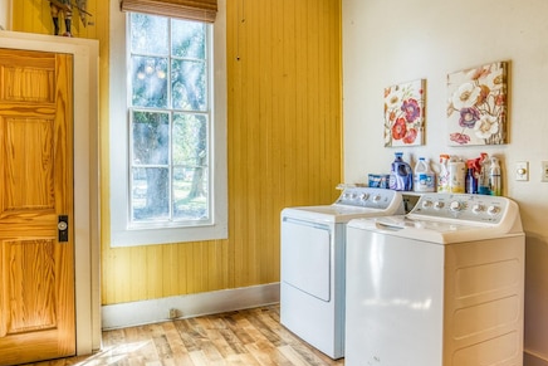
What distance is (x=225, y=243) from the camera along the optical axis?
343cm

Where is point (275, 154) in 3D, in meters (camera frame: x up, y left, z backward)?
(0.25, -0.01, -3.64)

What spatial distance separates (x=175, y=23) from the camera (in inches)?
129

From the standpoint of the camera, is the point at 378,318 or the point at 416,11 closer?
the point at 378,318

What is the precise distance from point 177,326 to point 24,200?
4.69 ft

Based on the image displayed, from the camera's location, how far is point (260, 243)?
141 inches

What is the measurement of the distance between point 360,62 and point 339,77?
11.6 inches

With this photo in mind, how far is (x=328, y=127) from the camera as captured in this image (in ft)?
12.7

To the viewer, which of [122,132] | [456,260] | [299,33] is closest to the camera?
[456,260]

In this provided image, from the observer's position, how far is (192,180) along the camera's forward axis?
3.33 m

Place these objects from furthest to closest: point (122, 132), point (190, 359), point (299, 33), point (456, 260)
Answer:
point (299, 33) > point (122, 132) > point (190, 359) > point (456, 260)

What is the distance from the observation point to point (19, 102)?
2.39 metres

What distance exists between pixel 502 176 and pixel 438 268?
95cm

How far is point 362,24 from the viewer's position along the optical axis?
3631 mm

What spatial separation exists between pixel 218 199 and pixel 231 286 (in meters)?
0.76

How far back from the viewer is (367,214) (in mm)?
2769

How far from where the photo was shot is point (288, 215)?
9.89ft

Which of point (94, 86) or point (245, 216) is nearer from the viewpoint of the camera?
point (94, 86)

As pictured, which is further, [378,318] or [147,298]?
[147,298]

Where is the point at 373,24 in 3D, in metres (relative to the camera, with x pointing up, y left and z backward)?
(1.32, -0.83, -3.49)

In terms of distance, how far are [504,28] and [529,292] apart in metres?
1.52

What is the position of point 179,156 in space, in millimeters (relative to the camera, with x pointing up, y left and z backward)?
(211, 769, -3282)

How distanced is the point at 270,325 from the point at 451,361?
1.55 meters
